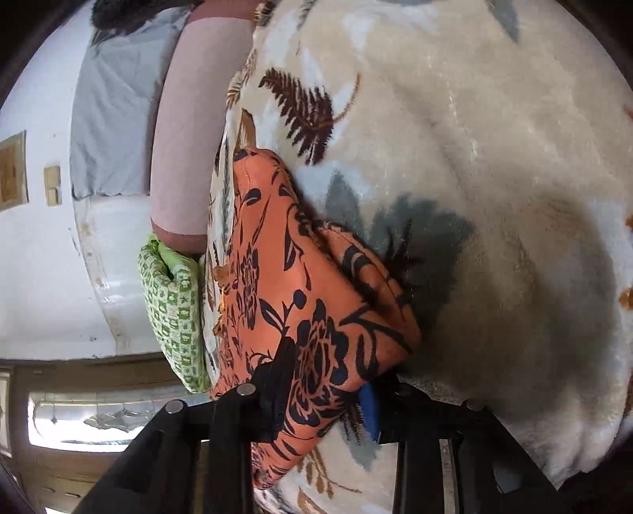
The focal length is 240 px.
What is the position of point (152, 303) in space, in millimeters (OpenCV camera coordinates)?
(-541, 80, 647)

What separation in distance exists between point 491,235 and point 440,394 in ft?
0.211

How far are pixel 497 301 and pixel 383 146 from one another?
0.080m

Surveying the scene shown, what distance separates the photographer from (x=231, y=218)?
37.0 cm

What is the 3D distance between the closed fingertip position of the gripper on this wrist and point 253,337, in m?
0.086

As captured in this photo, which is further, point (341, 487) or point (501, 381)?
point (341, 487)

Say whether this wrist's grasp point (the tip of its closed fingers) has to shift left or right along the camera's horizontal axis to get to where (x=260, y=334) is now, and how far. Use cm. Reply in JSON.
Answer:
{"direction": "left", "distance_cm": 4.8}

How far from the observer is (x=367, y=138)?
4.06 inches

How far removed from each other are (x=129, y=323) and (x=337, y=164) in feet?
4.901

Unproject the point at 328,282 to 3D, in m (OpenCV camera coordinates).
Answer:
(0.004, 0.002, 0.109)

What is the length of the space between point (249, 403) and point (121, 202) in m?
1.036

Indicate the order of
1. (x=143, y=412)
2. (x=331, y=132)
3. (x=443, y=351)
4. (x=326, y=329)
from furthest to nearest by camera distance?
(x=143, y=412) > (x=331, y=132) > (x=326, y=329) > (x=443, y=351)

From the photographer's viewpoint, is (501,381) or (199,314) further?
(199,314)

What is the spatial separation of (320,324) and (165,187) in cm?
66.8

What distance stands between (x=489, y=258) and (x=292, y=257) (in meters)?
0.100

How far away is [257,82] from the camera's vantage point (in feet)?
0.819

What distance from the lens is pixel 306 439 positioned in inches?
5.38

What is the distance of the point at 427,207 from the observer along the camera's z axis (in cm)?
8.3

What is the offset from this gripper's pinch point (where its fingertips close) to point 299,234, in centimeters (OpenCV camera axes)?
(-1.3, -6.0, 0.3)

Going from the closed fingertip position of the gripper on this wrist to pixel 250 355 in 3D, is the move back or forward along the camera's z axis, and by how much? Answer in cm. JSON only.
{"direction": "forward", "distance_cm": 7.1}

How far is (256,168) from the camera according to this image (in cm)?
18.6

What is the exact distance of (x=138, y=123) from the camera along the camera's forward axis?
0.445 metres

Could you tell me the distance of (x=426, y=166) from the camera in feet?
0.258

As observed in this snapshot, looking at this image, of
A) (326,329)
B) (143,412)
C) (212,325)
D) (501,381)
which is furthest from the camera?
(143,412)

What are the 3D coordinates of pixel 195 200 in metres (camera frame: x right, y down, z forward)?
(-0.342, -0.213, 0.578)

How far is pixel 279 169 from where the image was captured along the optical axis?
0.559 ft
